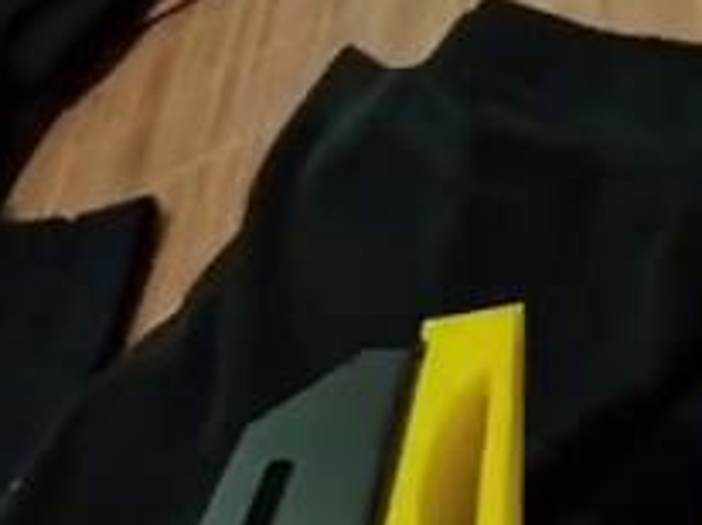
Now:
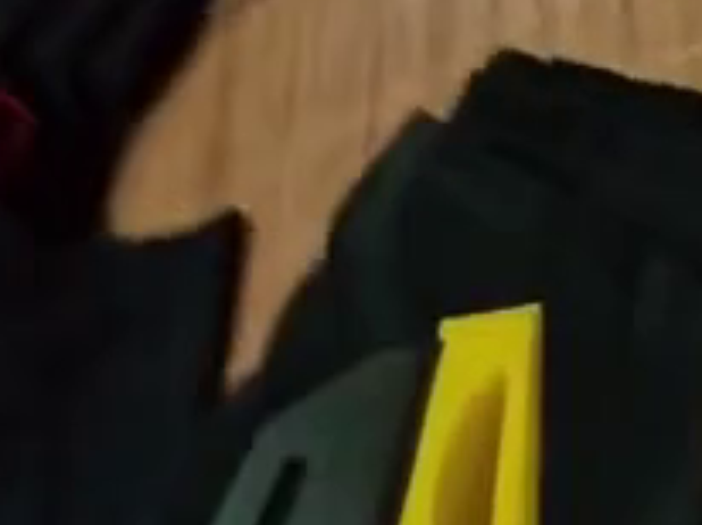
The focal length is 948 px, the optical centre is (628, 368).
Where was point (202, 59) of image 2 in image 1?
[135, 58]
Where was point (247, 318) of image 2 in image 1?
[152, 301]
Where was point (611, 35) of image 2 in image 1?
hidden
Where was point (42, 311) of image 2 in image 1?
out of view
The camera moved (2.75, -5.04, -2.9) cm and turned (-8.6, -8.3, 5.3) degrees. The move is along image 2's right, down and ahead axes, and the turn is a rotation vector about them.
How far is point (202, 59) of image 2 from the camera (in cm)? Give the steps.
In image 1: (135, 58)
Lens distortion: too large to triangulate
Estimated depth ≈ 60.8 cm
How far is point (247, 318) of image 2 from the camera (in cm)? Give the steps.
In image 1: (152, 301)
Lens distortion: too large to triangulate
Estimated depth ≈ 47.6 cm
